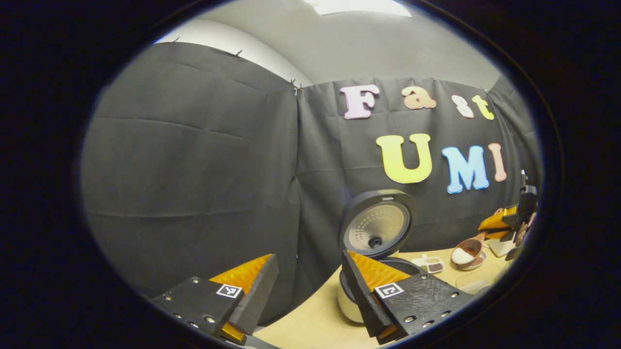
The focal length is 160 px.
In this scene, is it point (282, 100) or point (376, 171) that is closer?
point (376, 171)

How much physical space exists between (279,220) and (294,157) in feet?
1.615

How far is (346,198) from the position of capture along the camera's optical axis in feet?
2.926

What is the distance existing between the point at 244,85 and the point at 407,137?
1070 mm

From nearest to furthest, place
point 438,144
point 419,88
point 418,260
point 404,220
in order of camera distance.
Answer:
point 404,220
point 418,260
point 438,144
point 419,88

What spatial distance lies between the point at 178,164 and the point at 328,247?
992 millimetres

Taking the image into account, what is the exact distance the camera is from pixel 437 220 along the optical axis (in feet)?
2.093

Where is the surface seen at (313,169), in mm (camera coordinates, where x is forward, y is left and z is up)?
(1005, -21, 46)

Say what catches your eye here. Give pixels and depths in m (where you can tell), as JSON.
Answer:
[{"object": "wooden spoon", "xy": [466, 250]}, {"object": "rice cooker", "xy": [375, 226], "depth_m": 0.411}]

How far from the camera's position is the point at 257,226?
717mm

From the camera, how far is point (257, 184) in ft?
2.534

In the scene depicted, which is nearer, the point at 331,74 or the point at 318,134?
the point at 318,134

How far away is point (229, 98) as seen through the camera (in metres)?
0.657

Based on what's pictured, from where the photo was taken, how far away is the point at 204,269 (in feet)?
1.364

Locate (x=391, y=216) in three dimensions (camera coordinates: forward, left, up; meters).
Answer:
(0.396, -0.237, -0.137)

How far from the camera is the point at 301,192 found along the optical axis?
101.7cm

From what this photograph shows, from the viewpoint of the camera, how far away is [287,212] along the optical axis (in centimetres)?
91.4

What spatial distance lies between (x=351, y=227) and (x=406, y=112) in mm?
921
